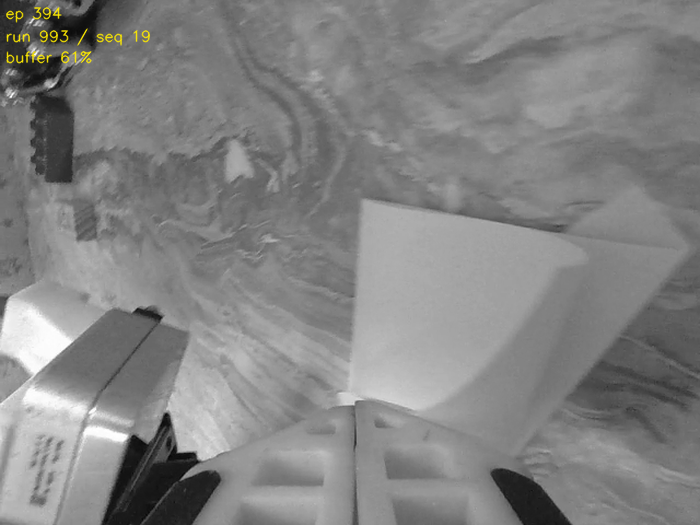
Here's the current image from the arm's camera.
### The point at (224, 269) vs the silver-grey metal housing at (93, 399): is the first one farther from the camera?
yep

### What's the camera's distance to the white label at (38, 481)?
10.0 cm

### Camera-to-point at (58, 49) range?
26.3 cm

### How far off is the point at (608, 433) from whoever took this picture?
9.3 cm

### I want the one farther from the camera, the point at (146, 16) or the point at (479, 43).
the point at (146, 16)

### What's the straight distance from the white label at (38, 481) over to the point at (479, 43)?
14.7 cm

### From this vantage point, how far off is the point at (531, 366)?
10.2 cm

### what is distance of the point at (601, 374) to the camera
9.2 cm

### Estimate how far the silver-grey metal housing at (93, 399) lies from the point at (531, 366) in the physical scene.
10.0 cm

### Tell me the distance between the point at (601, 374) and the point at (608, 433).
1.3 cm

